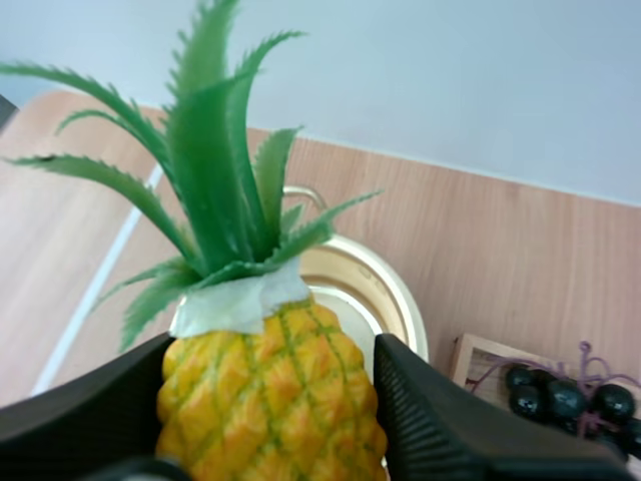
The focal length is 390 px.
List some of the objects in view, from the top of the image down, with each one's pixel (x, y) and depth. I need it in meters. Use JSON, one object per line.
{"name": "gold metal pot", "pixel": [368, 292], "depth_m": 0.259}
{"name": "wooden box", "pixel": [473, 356], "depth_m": 0.279}
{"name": "dark grape bunch", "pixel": [603, 414], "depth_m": 0.229}

